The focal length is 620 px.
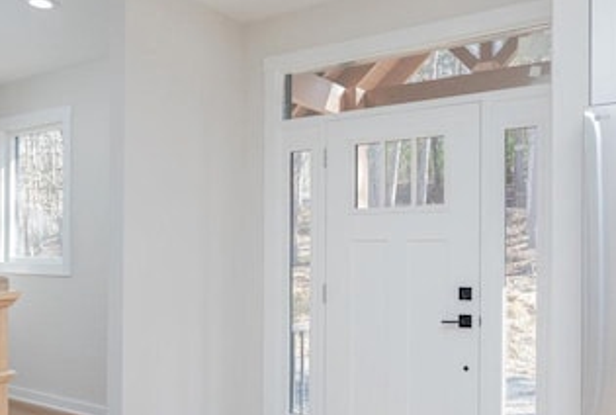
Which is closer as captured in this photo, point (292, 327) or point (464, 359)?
point (464, 359)

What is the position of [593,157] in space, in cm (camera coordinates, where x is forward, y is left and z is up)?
(210, -97, 17)

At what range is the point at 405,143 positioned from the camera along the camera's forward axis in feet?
11.1

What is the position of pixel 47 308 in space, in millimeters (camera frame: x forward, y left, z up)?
(5042, 2132, -834)

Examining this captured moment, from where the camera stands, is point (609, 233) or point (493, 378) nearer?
point (609, 233)

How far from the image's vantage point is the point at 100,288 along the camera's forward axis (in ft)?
15.5

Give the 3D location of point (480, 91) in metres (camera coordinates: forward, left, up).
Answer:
(3.19, -0.88, 0.59)

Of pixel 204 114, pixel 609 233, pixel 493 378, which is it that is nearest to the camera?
pixel 609 233

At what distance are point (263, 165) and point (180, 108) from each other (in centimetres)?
62

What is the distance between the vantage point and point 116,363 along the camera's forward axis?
3.17 metres

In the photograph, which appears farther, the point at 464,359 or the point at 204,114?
the point at 204,114

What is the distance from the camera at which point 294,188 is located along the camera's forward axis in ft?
12.5

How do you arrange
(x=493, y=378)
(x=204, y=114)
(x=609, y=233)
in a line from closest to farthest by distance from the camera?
(x=609, y=233) → (x=493, y=378) → (x=204, y=114)

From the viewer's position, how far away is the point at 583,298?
6.91 ft

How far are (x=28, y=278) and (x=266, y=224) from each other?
256 cm

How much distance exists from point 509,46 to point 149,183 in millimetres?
1994

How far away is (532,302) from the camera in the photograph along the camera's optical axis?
2993 millimetres

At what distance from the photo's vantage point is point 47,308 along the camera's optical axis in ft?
16.5

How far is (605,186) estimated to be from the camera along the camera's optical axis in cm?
208

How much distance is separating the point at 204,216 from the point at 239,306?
0.64m

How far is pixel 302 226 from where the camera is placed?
3768 millimetres

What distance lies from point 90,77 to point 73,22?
85 centimetres

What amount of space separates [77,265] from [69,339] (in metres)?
0.60
